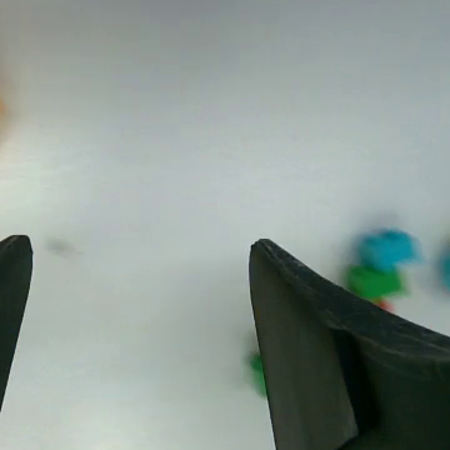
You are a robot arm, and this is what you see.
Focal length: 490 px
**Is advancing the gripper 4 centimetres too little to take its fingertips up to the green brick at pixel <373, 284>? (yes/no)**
Yes

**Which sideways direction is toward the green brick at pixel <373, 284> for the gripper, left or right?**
right

